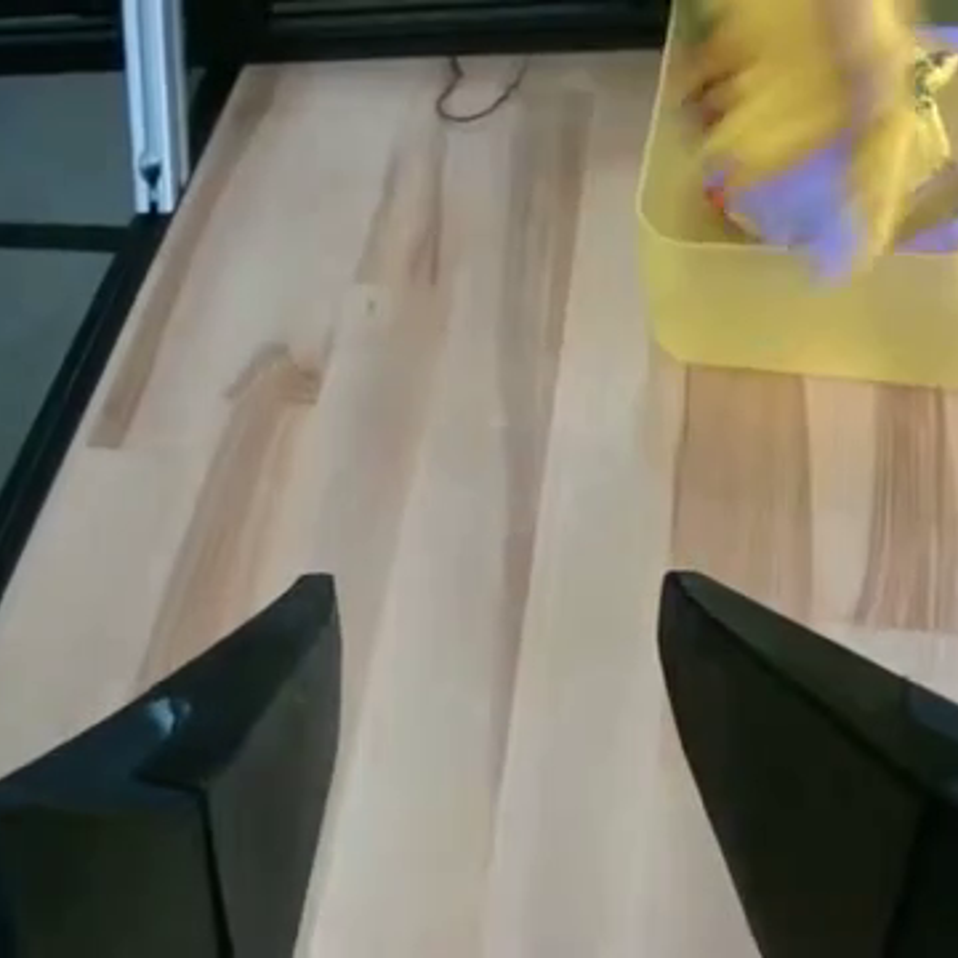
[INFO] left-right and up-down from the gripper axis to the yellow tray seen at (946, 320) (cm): 14.3 to the right, 0.7 up
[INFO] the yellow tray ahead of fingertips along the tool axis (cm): 16.8
